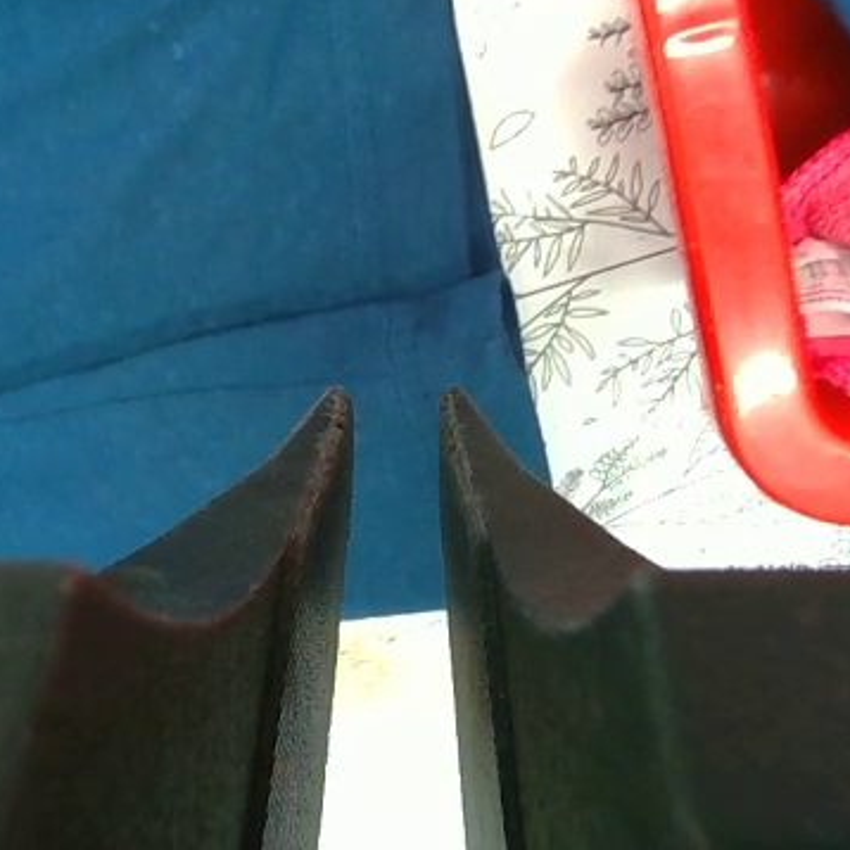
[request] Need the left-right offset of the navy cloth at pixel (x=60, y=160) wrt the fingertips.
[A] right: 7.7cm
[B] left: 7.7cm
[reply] B
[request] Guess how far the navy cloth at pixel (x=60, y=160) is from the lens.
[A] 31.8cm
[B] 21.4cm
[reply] B
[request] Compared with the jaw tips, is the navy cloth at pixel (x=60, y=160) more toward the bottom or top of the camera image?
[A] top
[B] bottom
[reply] A
